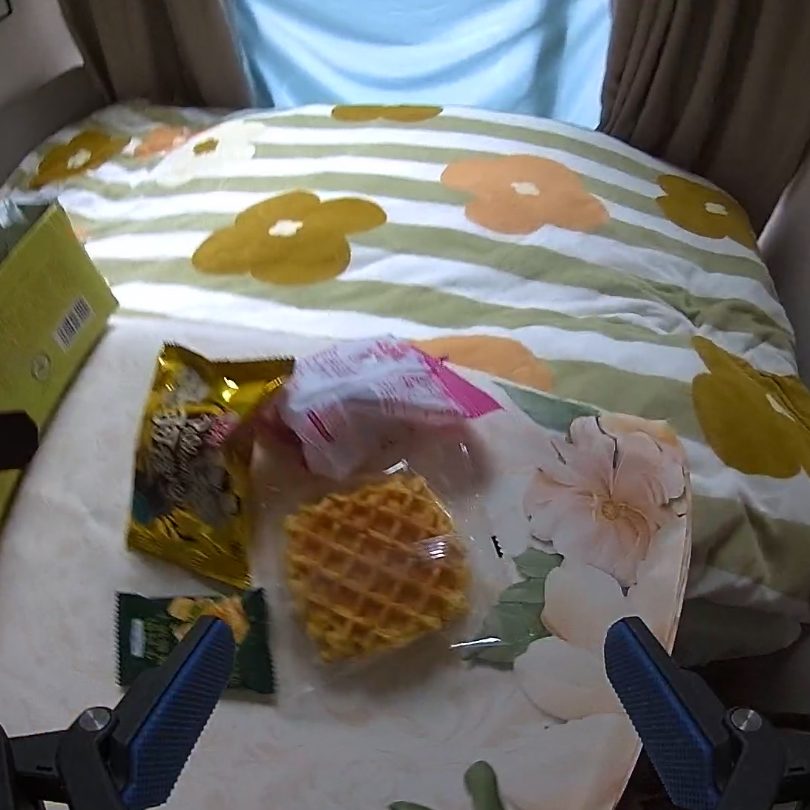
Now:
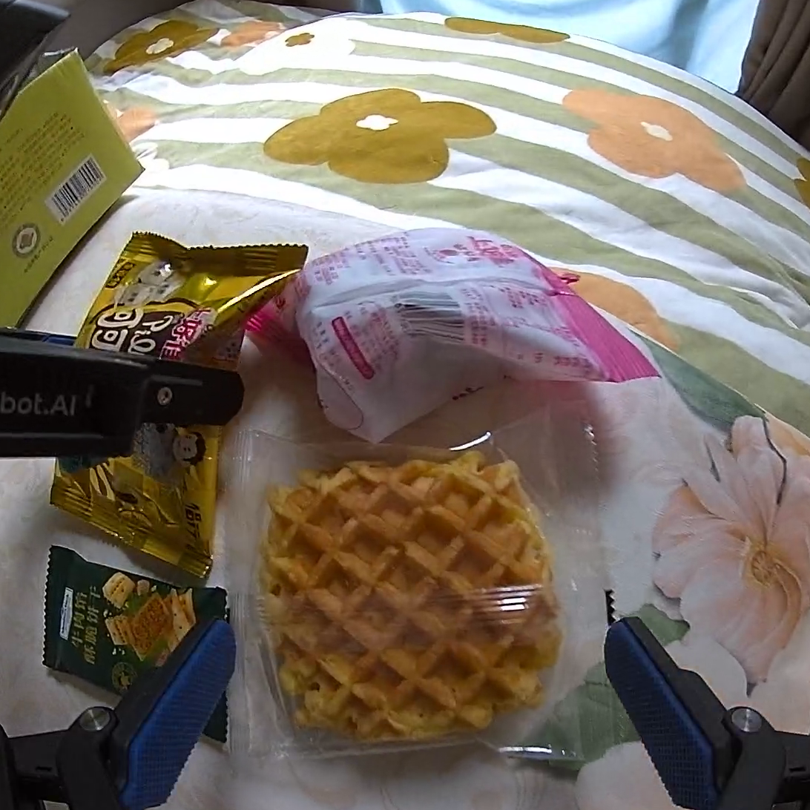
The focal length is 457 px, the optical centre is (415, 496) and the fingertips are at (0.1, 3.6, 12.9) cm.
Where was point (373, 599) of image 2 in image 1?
[356, 565]
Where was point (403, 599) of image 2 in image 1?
[373, 561]
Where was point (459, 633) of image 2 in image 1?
[408, 573]
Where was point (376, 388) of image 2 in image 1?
[337, 448]
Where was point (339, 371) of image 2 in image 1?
[315, 441]
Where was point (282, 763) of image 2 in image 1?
[315, 699]
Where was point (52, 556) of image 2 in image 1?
[120, 601]
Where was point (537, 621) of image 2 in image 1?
[453, 559]
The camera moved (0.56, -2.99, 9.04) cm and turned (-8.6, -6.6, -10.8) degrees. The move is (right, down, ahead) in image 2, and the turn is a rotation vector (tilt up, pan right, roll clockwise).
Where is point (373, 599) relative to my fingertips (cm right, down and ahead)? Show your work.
Same point in image 1: (356, 565)
Lens distortion: small
Without the rotation = (356, 565) rotated by (8.6, 6.6, 10.8) degrees = (404, 489)
Shift in y = 489 - 599 = -110 px
Pixels from centre = 489 - 496 = -7 px
Depth = (focal length * move down - pixels from centre * move ahead) / shift = (457 * (-2.99) - (-7) * 9.04) / (-110) = (-1366.43 - (-63.28)) / (-110) = -1303.15 / (-110) = 11.8 cm
Right of the camera = (x - centre x) * depth / focal length = (373 - 415) * 11.8 / 457 = -1.1 cm
Down from the camera = (y - centre y) * depth / focal length = (599 - 496) * 11.8 / 457 = 2.7 cm
Offset = (right, down, depth) - fingertips = (-1.1, 2.7, 11.8) - (0.1, 3.6, 12.9) = (-1.2, -0.9, -1.1) cm
Between the fingers? maybe
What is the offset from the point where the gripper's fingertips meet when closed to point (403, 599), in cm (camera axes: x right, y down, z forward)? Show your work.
Same point in image 1: (373, 561)
Lens distortion: small
Without the rotation = (373, 561) rotated by (8.6, 6.6, 10.8) degrees = (421, 488)
Shift in y = 488 - 599 = -111 px
Pixels from centre = 488 - 496 = -8 px
Depth = (focal length * move down - pixels from centre * move ahead) / shift = (457 * (-2.99) - (-8) * 9.04) / (-111) = (-1366.43 - (-72.32)) / (-111) = -1294.11 / (-111) = 11.7 cm
Right of the camera = (x - centre x) * depth / focal length = (403 - 415) * 11.7 / 457 = -0.3 cm
Down from the camera = (y - centre y) * depth / focal length = (599 - 496) * 11.7 / 457 = 2.6 cm
Offset = (right, down, depth) - fingertips = (-0.3, 2.6, 11.7) - (0.1, 3.6, 12.9) = (-0.4, -1.0, -1.2) cm
Between the fingers? maybe
